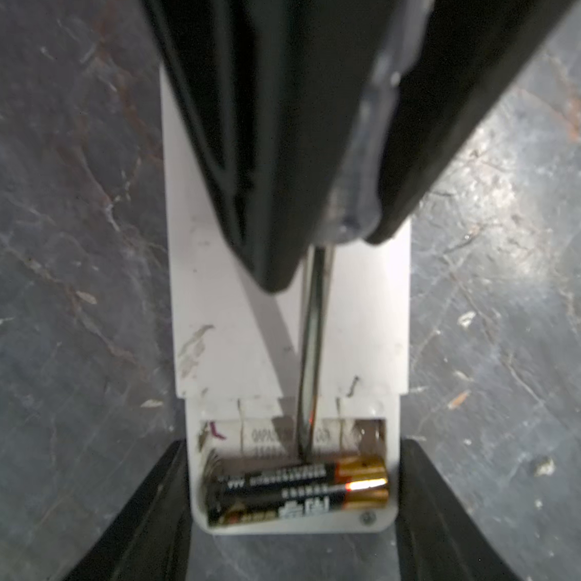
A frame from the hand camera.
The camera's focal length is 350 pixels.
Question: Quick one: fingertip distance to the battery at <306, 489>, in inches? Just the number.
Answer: 0.4

